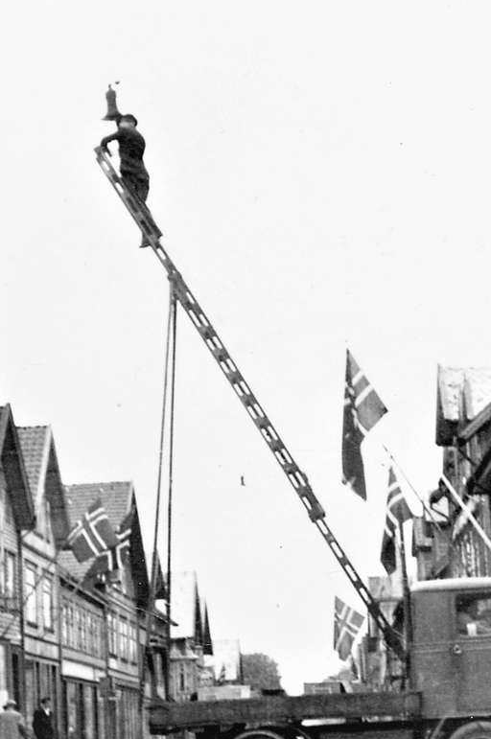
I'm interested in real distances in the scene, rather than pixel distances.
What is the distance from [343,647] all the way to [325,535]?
21914 mm

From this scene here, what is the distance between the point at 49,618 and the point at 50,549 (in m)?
2.18

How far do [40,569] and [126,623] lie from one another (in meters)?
23.4

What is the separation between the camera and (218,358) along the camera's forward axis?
2159 cm

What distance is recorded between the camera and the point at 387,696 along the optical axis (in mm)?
18413

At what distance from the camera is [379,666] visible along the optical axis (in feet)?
182

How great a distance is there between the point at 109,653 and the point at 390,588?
11.6m

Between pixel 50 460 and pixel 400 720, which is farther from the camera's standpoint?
pixel 50 460

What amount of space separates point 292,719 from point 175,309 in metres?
4.90

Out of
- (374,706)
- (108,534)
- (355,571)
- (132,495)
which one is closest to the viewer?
(374,706)

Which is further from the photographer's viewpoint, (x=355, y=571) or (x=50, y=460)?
(x=50, y=460)

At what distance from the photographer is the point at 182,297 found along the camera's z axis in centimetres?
2079

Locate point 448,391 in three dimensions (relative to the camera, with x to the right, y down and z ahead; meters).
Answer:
(4.87, 0.53, 38.67)

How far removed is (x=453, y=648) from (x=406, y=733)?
1211mm

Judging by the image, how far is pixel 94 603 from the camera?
202 feet

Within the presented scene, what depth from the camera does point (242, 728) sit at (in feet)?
61.8

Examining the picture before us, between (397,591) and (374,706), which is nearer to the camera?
(374,706)

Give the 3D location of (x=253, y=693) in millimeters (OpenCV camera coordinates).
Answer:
(100, 4000, 19861)

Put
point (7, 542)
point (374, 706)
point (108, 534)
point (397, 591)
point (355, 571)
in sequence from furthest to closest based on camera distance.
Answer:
point (397, 591)
point (7, 542)
point (108, 534)
point (355, 571)
point (374, 706)

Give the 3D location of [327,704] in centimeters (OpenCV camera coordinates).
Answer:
(93, 381, 1829)

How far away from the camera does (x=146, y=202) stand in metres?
19.4

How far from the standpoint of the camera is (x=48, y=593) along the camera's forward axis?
50.9 m

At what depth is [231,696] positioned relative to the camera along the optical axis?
65.1 ft
